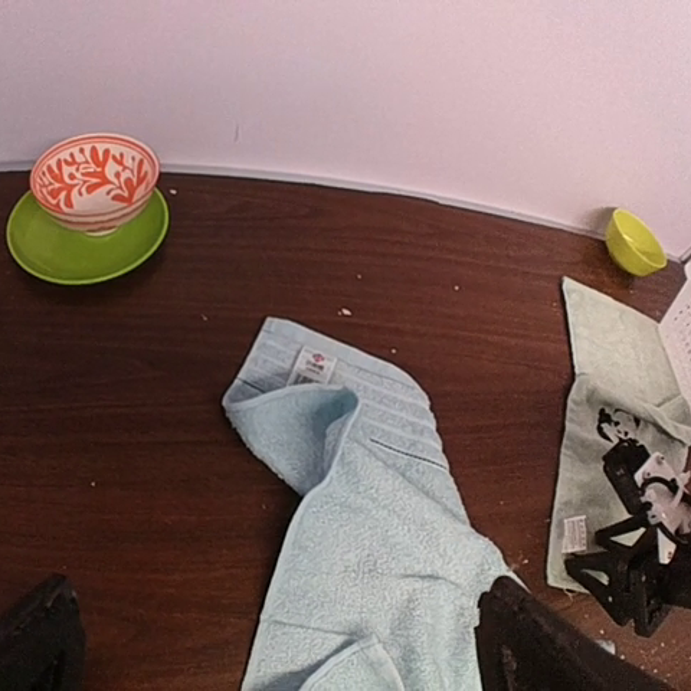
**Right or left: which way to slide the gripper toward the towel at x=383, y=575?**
Right, as far as I can tell.

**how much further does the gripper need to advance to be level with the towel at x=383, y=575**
About 163 millimetres, forward only.

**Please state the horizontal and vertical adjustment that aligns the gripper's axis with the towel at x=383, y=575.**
Go 74 millimetres to the right and 183 millimetres down.

